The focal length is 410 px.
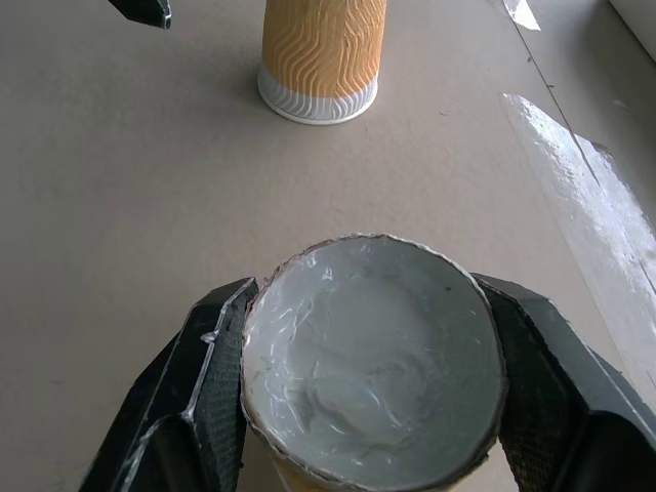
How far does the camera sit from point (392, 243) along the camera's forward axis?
89 millimetres

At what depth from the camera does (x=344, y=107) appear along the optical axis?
0.22m

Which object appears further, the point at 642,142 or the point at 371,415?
the point at 642,142

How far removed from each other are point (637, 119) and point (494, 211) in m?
0.14

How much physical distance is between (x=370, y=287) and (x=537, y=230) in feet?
0.54

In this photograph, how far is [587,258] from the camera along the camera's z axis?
21.0cm

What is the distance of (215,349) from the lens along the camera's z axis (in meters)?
0.07

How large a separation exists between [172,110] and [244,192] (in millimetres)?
69

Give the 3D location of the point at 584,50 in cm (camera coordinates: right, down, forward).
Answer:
(18.9, -14.2, 28.8)

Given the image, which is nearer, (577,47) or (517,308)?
(517,308)

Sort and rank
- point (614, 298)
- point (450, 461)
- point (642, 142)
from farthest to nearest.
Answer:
1. point (642, 142)
2. point (614, 298)
3. point (450, 461)

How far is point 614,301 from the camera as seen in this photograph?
19.9 centimetres

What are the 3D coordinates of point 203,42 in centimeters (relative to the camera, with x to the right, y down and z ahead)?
(-7.5, -12.9, 25.1)

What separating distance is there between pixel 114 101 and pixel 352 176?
140mm

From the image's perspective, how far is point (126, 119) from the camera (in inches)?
8.63

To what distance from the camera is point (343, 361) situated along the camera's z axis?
3.22 inches

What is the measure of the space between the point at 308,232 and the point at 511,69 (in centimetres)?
19.2

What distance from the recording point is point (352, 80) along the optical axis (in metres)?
0.21

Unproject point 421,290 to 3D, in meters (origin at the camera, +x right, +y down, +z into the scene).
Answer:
(0.021, 0.009, 0.086)

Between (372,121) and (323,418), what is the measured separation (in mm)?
196

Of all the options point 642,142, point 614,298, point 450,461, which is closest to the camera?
point 450,461

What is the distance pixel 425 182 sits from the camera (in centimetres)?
22.2

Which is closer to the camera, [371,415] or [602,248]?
[371,415]
